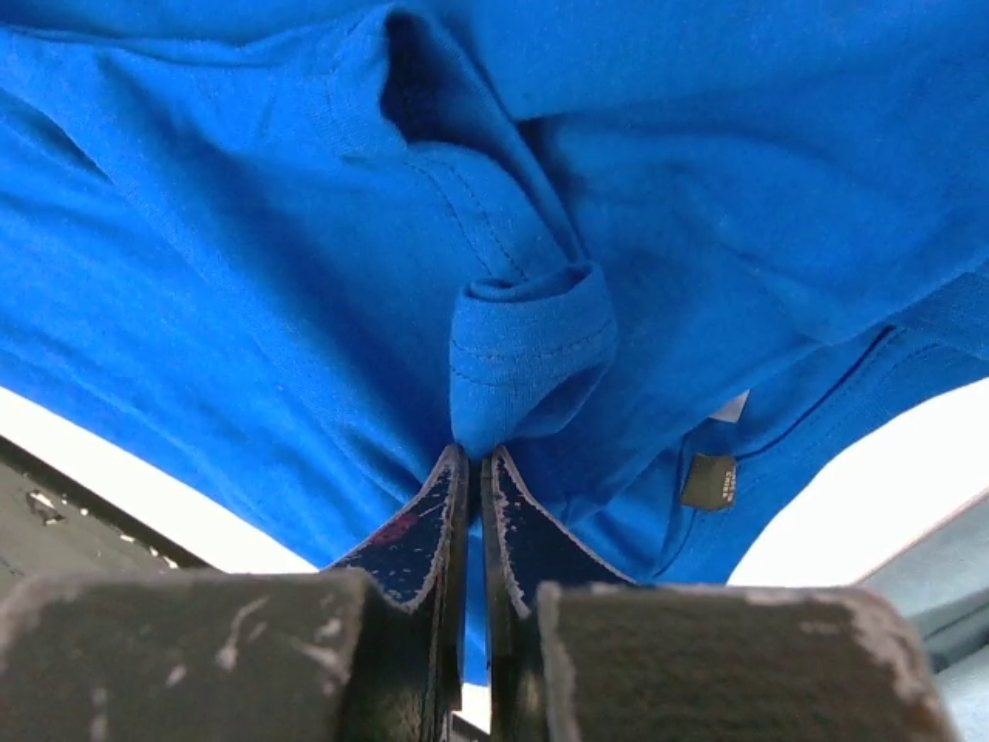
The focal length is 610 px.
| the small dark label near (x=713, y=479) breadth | 13 mm |
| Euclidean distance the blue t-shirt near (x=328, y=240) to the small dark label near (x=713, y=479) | 121 mm |
